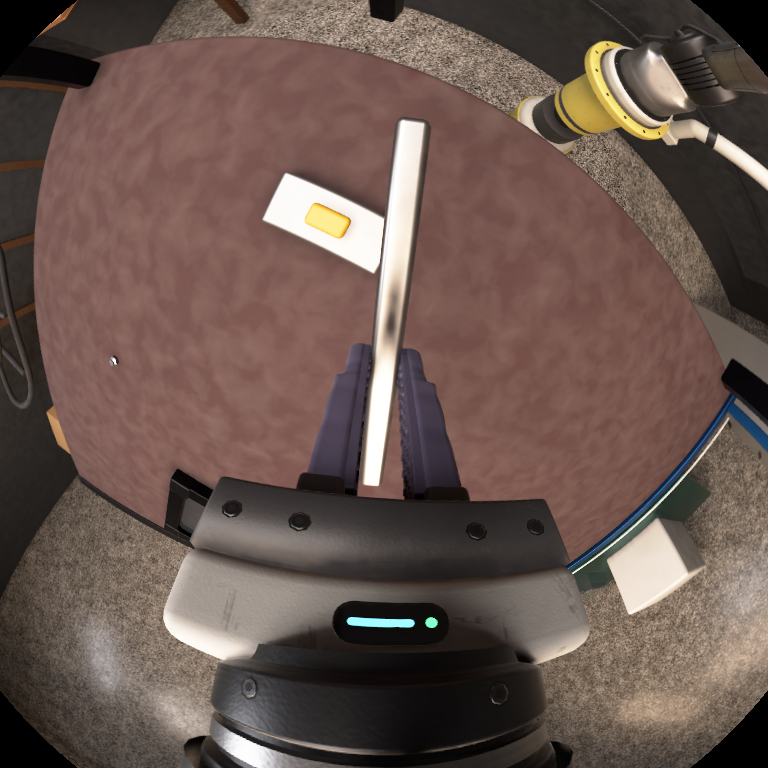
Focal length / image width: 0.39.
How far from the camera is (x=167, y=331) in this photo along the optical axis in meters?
0.39

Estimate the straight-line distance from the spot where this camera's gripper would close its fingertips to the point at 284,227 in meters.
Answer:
0.25

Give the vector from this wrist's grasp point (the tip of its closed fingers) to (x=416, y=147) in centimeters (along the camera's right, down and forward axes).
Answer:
(1.4, -8.7, -6.9)

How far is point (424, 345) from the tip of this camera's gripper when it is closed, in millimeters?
250

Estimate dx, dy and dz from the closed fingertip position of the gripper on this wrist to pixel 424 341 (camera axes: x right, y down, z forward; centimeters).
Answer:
(5.6, -4.5, 23.7)

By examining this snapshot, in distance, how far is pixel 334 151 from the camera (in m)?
0.28

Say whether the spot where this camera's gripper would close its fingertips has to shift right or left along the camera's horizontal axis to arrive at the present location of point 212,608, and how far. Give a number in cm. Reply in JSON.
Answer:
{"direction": "left", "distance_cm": 2.9}

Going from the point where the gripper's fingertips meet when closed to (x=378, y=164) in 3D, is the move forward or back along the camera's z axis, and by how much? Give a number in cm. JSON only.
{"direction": "forward", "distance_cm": 12.0}

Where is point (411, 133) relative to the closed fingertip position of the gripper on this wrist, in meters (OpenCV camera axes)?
(0.012, -0.093, -0.073)

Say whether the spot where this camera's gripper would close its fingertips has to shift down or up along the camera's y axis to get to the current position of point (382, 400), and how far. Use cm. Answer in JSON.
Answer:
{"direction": "down", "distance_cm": 2.3}

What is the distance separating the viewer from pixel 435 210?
0.32 meters

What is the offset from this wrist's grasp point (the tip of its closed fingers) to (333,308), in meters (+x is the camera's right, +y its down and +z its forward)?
(-0.067, -0.087, 0.214)

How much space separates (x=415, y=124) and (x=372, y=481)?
20.8 centimetres

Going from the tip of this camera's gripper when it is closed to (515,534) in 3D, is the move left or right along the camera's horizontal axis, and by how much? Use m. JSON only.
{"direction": "right", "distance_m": 0.029}

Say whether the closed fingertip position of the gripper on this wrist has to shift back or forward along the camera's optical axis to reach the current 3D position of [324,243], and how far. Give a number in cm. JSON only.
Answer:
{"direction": "forward", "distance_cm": 14.9}

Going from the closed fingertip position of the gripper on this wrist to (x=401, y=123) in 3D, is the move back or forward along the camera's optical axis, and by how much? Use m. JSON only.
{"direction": "back", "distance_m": 0.075}

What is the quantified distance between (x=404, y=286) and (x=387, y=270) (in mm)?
11

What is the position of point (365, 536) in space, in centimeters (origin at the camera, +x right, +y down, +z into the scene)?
(-0.4, 3.0, 5.3)

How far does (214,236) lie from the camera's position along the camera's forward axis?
324 mm
